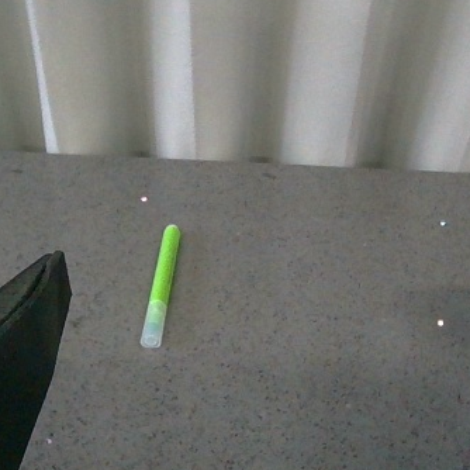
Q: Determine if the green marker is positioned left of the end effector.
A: yes
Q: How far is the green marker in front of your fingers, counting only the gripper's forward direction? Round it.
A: Roughly 11 in ahead of the tips.
